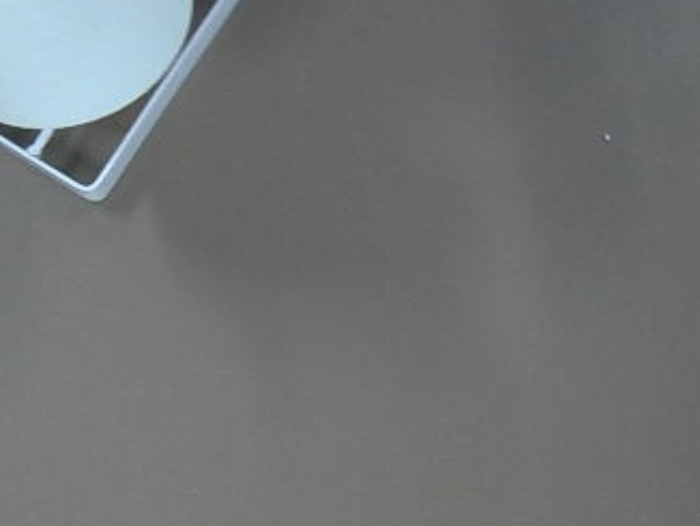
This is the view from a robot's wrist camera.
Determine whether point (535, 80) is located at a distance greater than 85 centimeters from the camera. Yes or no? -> No
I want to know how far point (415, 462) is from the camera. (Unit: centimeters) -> 34.7
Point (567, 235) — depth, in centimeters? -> 36.7
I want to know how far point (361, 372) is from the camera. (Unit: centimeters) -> 35.3
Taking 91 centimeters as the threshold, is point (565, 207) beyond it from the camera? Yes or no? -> No
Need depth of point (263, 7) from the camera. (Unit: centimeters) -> 38.0
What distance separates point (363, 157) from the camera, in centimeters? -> 37.0
